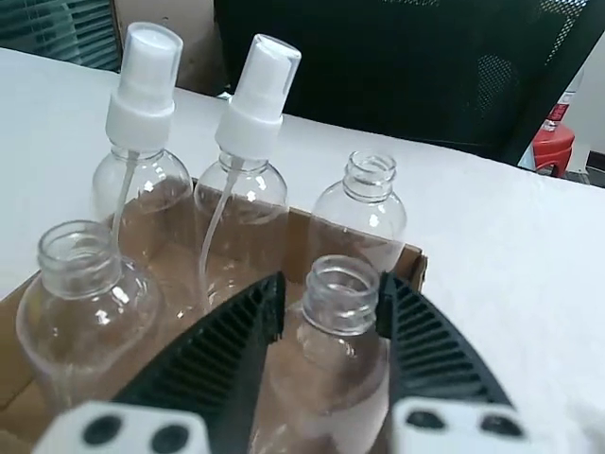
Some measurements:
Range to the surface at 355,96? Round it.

0.54 m.

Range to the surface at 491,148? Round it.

0.55 m.

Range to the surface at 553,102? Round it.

0.49 m.

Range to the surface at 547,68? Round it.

0.45 m.

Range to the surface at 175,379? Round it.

0.09 m.

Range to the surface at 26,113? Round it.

0.39 m.

